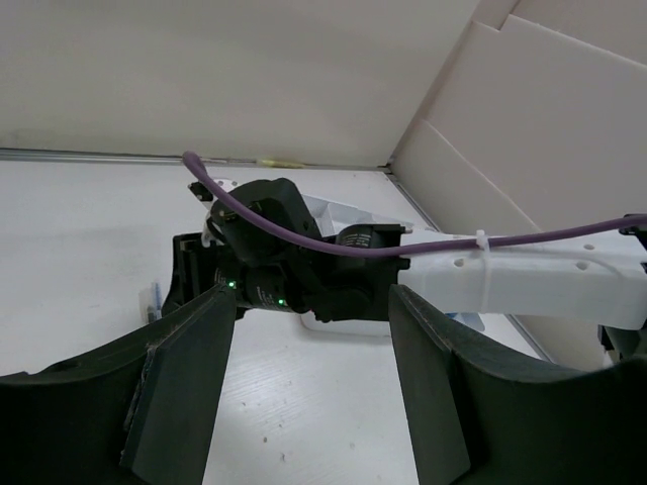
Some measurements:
Question: The spot at (384, 209) or the spot at (445, 392), which one's closer?
Answer: The spot at (445, 392).

Question: Pick the nearer of the spot at (311, 449) and the spot at (509, 308).
Answer: The spot at (509, 308).

Question: How much distance separates the camera from the spot at (57, 236)? Round it.
Answer: 50 centimeters.

Question: Figure out whether the spot at (440, 241) or the spot at (413, 85) is nearer the camera.
Answer: The spot at (440, 241).

Question: What is the direct line distance between the spot at (384, 209) and the spot at (445, 392)? Round it.
Answer: 83 centimeters.

Question: Find the distance between the spot at (311, 449) and the spot at (57, 236). Round it.
Answer: 41 centimeters.

Question: Measure the spot at (509, 308) to the spot at (413, 85), straight line. Round it.
Answer: 74 centimeters.

